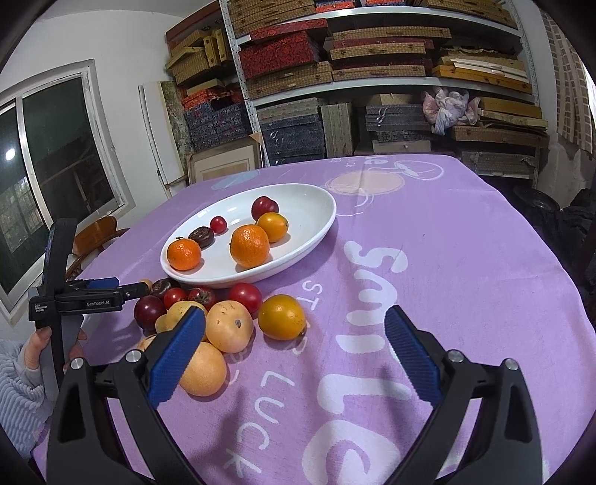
- Before the grasp: does the yellow-orange round fruit fit within a 0.07 metres grip aperture?
- Yes
